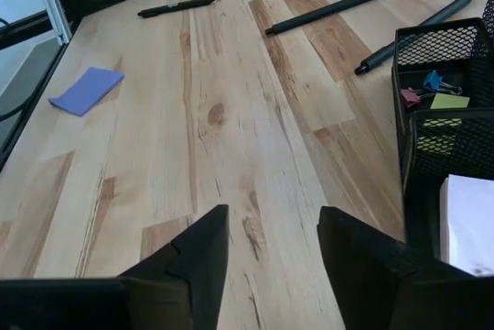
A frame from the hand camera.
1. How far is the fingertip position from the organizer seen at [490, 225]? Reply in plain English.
Distance from the fingertips to the organizer seen at [490, 225]: 10 centimeters.
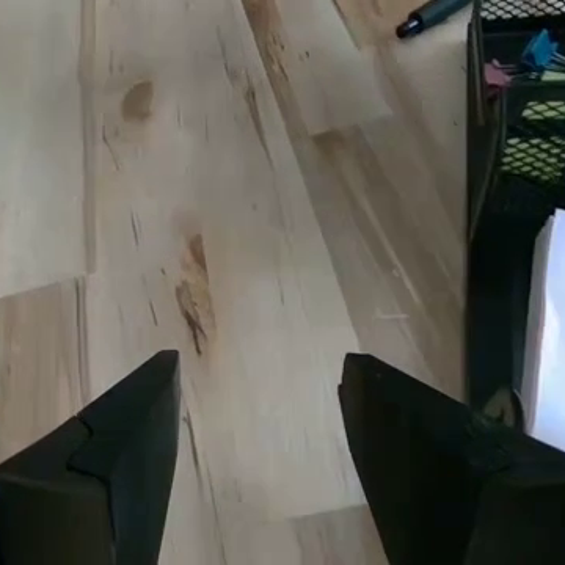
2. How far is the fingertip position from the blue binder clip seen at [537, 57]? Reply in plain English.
Distance from the fingertips to the blue binder clip seen at [537, 57]: 18 centimeters.
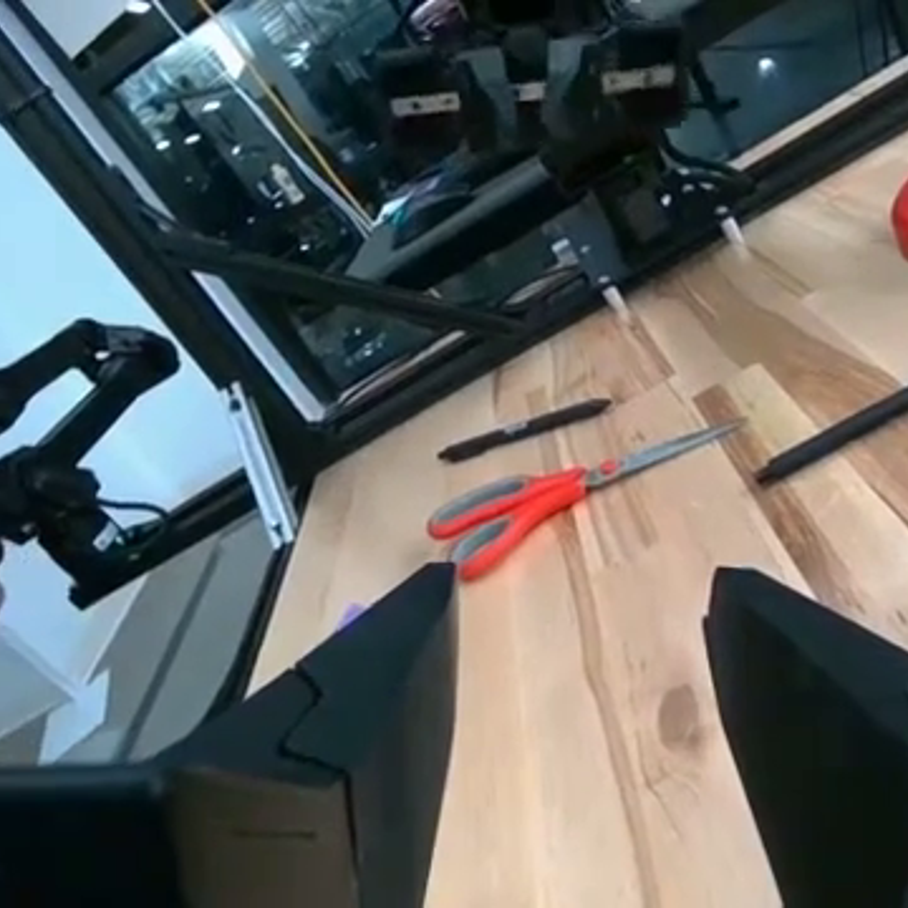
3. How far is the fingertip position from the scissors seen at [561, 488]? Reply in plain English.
Distance from the fingertips to the scissors seen at [561, 488]: 36 centimeters.
